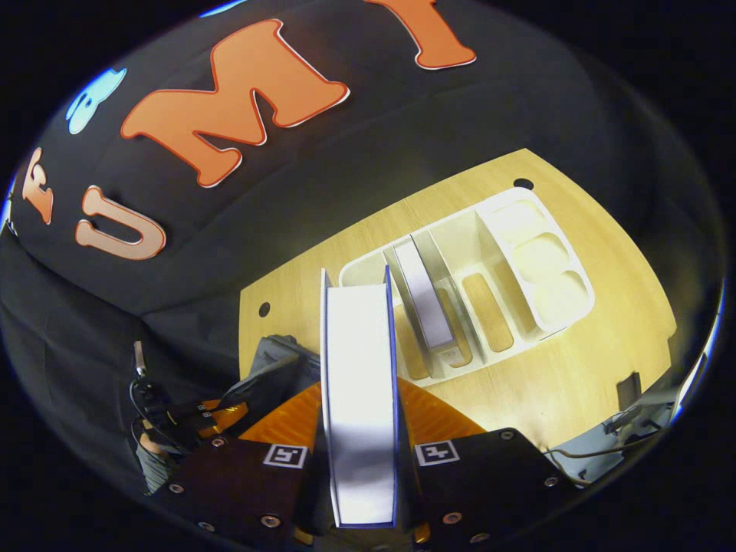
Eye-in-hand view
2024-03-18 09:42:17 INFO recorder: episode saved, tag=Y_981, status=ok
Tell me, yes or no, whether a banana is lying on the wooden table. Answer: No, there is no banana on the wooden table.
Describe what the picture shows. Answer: A fisheye view shows a gripper with orange fingers holding a book above a wooden table with a white divided organizer, with large orange letters on a black cloth behind.
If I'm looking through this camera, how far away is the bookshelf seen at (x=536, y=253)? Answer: 29.1 centimeters
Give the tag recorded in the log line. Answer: Y_981
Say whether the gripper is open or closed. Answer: The gripper is closed around a thick book-like object.
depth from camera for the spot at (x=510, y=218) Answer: 31.8 centimeters
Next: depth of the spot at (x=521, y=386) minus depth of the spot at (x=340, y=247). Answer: -37.6 centimeters
